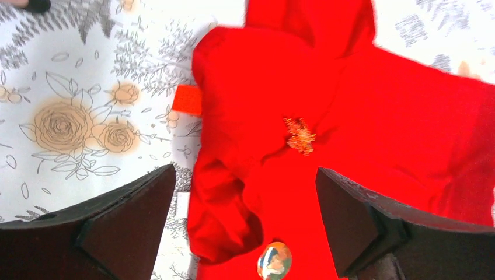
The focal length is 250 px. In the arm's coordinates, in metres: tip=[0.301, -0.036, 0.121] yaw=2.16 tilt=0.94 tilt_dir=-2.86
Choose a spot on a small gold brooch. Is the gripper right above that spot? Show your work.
Small gold brooch: at (301, 138)
Where the gripper would land: (209, 164)
Gap right in the picture ≈ 0.101 m
Gap up in the picture ≈ 0.025 m
Picture right, in the arm's axes = (cos(yaw), sin(yaw)) = (cos(2.16), sin(2.16)) = (-0.556, 0.831)
Picture up, in the arm's axes = (-sin(yaw), cos(yaw)) = (-0.831, -0.556)
Move = gap right * picture right + gap up * picture up = 0.101 * (-0.556, 0.831) + 0.025 * (-0.831, -0.556) = (-0.077, 0.070) m
Goal = tip + move = (0.301, -0.036) + (-0.077, 0.070) = (0.224, 0.034) m
Distance to move = sqrt((-0.077)^2 + 0.070^2) = 0.104 m
Lined up (within 0.02 m)? 0.104 >= 0.02, so no
